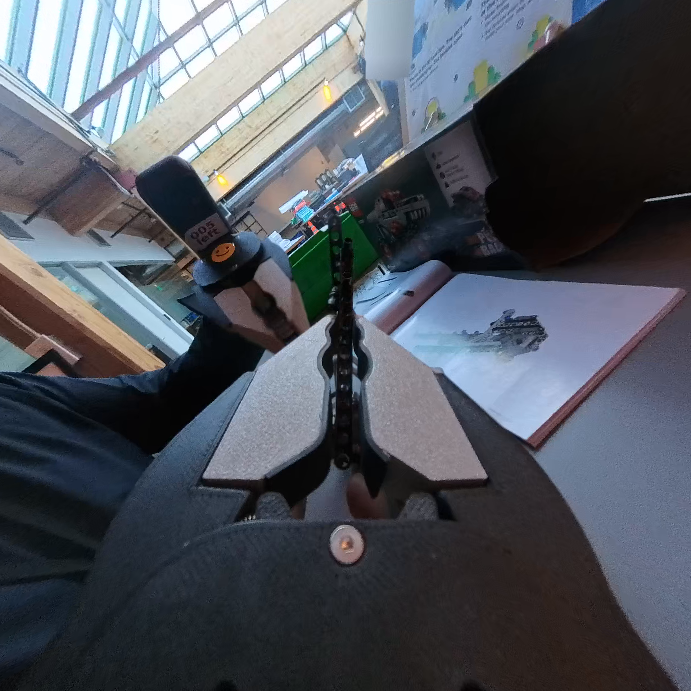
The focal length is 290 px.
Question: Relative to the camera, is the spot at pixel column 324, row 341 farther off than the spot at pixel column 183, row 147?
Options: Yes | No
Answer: No

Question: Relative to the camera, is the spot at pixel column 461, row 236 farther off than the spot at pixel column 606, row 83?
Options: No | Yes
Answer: Yes

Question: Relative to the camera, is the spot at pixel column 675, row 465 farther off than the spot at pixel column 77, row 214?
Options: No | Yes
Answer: No

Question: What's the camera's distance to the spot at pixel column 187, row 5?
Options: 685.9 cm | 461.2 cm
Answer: 461.2 cm

